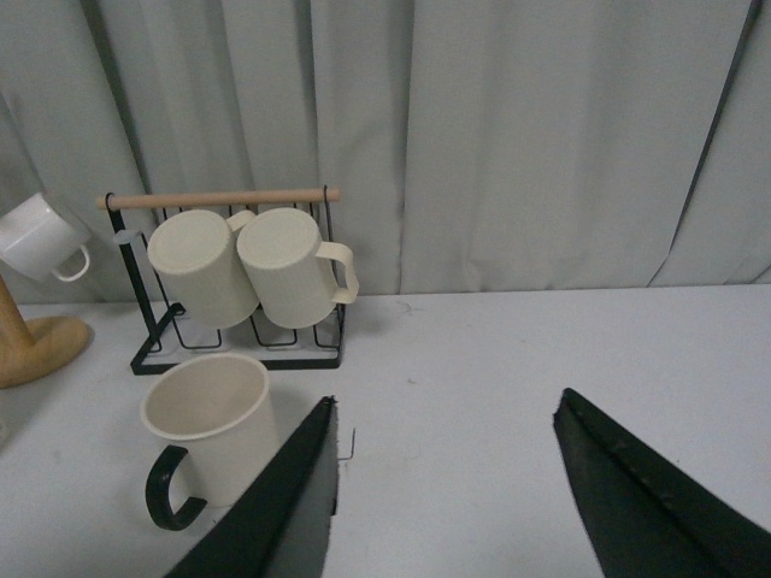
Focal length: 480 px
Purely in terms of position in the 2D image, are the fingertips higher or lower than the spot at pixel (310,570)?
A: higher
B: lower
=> A
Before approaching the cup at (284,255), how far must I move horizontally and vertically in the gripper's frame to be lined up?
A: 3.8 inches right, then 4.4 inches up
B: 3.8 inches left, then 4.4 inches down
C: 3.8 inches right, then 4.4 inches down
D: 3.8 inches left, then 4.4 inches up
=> B
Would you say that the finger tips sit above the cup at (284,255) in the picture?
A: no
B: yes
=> A
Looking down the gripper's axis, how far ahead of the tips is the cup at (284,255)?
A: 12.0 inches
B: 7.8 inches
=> A
